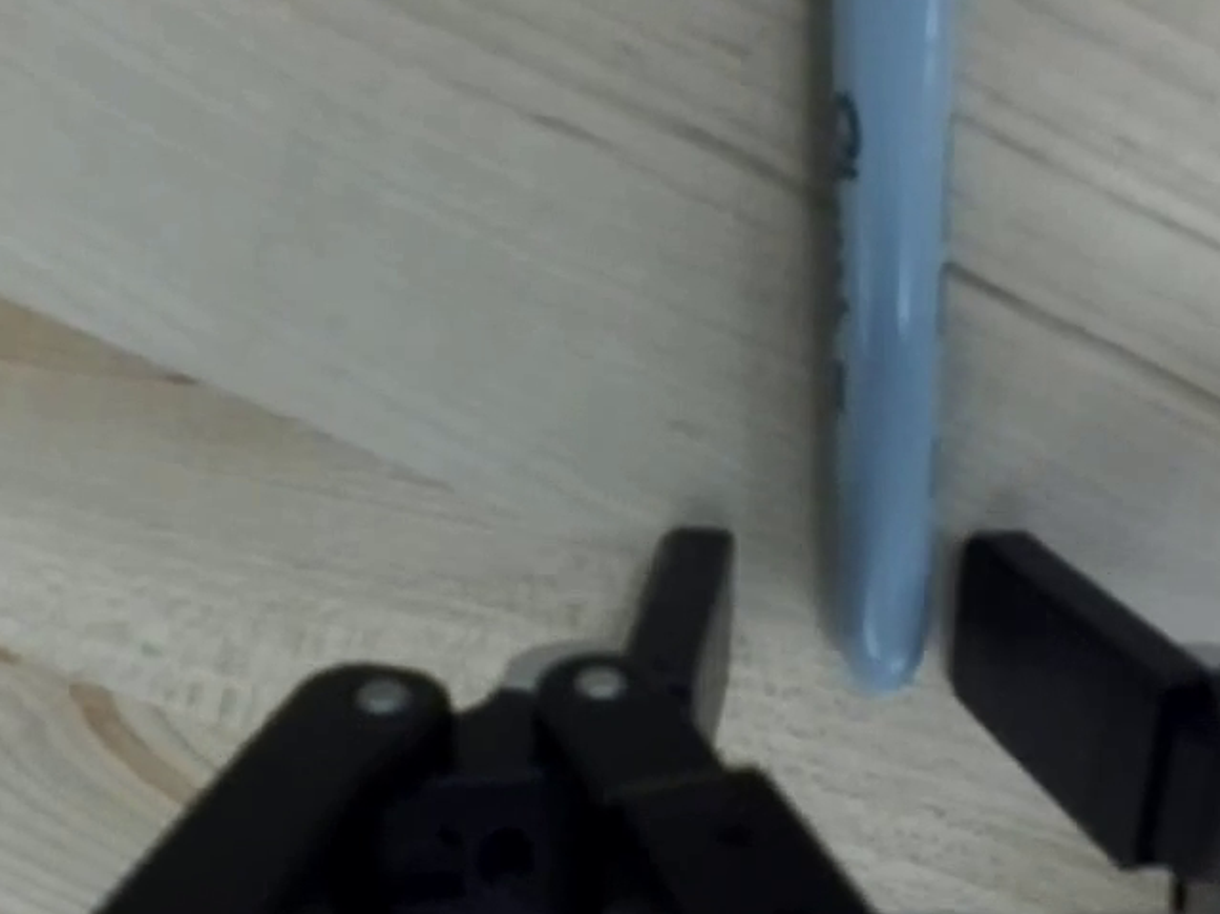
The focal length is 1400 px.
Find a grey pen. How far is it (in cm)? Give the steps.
Pixel: (890, 260)
Edges: (836, 232), (945, 235)
Apparent span = sqrt((945 - 836)^2 + (235 - 232)^2) = 109 px
Actual span: about 1.1 cm
Depth = focal length * actual span / apparent span = 1400 * 1.1 / 109 = 14.1 cm
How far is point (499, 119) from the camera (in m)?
0.149
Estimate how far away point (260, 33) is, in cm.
14.6
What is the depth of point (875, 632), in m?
0.160
